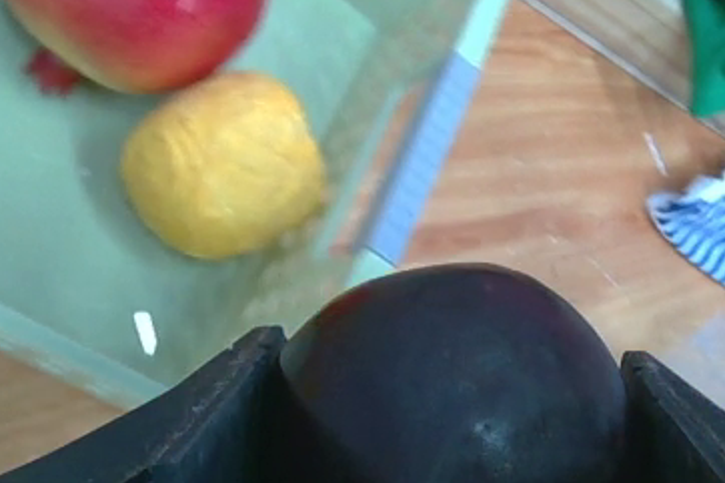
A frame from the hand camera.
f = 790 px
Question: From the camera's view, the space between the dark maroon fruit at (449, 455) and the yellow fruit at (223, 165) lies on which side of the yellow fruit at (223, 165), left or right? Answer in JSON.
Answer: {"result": "right"}

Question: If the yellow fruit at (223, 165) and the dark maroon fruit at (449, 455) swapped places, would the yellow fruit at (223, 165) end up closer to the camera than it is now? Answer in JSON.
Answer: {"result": "yes"}

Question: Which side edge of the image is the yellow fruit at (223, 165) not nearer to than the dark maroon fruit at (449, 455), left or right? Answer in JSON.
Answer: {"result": "right"}

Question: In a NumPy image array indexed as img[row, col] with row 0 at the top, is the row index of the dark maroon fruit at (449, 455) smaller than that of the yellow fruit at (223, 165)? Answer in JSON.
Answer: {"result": "no"}

